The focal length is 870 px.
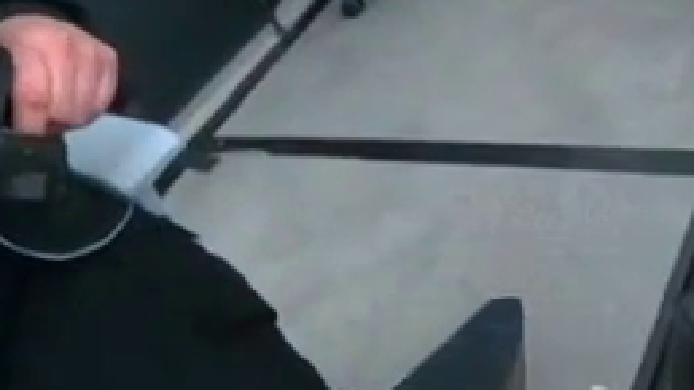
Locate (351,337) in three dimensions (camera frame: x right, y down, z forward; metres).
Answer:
(0.014, 0.256, 1.610)

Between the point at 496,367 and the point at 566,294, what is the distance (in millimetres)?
1426

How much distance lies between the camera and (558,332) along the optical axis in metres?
1.404

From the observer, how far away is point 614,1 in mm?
2069

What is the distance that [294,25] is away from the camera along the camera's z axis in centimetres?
265.2

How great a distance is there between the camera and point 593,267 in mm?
1471

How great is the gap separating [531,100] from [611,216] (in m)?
0.449

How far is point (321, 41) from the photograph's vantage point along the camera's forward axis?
8.322 feet

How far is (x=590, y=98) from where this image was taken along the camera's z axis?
71.75 inches

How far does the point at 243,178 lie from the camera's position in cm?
216.7

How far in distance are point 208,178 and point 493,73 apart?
2.412ft

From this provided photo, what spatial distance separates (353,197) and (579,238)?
55.8 centimetres

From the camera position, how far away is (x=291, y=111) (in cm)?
231.4

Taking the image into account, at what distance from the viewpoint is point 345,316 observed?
166.0cm

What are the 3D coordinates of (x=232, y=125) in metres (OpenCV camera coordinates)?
(-0.280, -0.182, 2.379)

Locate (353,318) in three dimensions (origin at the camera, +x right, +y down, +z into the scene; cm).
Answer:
(1.9, 22.7, 164.3)
